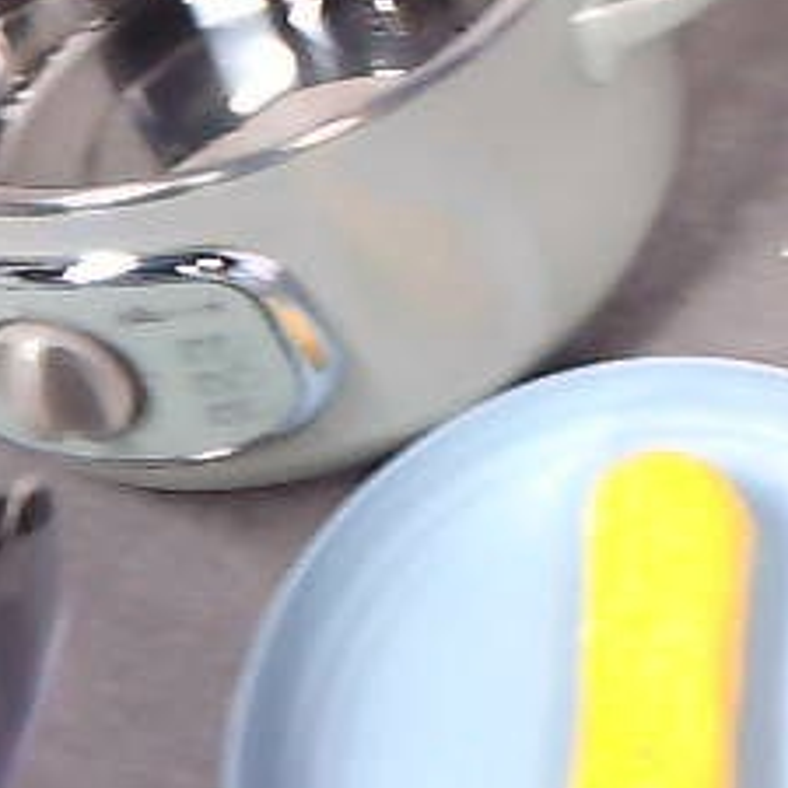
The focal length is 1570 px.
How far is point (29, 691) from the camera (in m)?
0.12
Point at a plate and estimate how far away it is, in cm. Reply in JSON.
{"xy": [397, 744], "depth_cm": 39.4}
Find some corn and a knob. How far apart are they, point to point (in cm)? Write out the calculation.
Corn: at (670, 534), depth: about 38.3 cm
Knob: at (61, 383), depth: about 38.2 cm
Offset in the image plane: about 15.2 cm
Depth offset = 38.3 - 38.2 = 0.1 cm
Straight-line distance = sqrt(offset in the image plane^2 + depth offset^2) = sqrt(15.2^2 + 0.1^2) = 15.2 cm
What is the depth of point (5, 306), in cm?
37.5
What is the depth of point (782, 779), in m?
0.37
